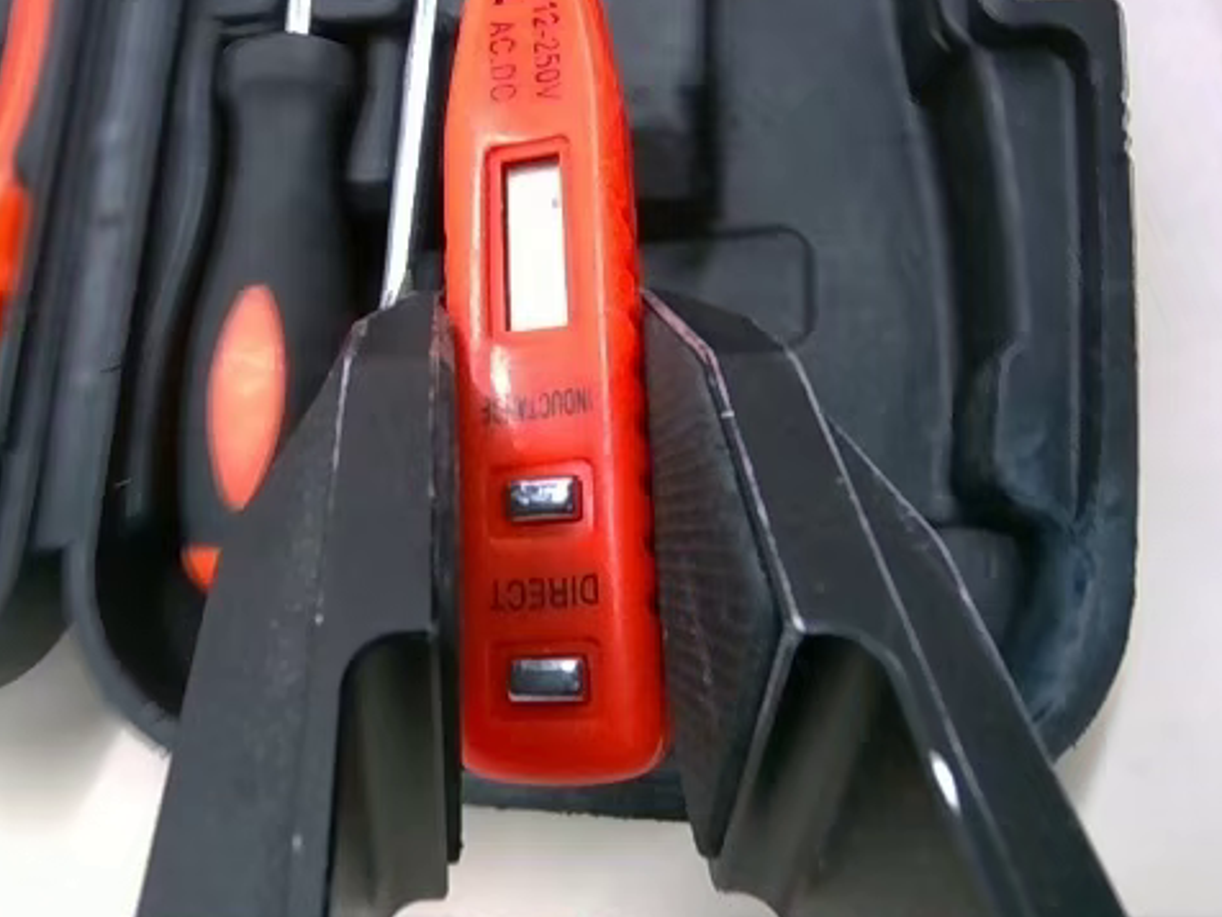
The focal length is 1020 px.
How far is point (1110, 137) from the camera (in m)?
0.134
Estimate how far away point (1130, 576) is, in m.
0.122
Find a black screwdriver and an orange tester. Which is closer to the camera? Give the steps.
Black screwdriver: pixel (258, 270), depth: about 15.9 cm
Orange tester: pixel (532, 142), depth: about 9.5 cm
Compare the depths: 9.5 < 15.9
Answer: orange tester
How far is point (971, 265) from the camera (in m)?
0.147
